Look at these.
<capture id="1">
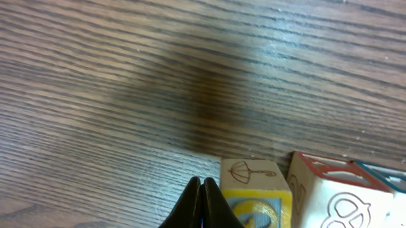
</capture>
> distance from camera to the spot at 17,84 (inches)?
4.7 inches
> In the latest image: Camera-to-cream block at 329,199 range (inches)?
3.2 inches
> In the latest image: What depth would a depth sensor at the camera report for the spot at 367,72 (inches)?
3.9 inches
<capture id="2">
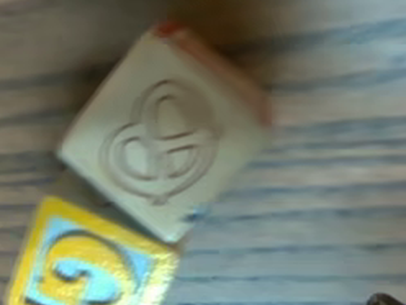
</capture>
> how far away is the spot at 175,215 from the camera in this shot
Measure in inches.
3.9 inches
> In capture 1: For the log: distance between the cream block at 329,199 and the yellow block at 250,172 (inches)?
1.3 inches
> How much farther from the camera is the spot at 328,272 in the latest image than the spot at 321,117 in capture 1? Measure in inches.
1.2 inches
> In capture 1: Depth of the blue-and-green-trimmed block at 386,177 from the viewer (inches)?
3.6 inches
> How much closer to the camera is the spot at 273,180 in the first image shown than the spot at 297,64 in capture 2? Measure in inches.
1.0 inches
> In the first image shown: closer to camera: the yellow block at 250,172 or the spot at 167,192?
the yellow block at 250,172
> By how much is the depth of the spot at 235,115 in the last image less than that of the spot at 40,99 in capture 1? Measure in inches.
1.0 inches
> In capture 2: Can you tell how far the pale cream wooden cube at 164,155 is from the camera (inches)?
3.8 inches
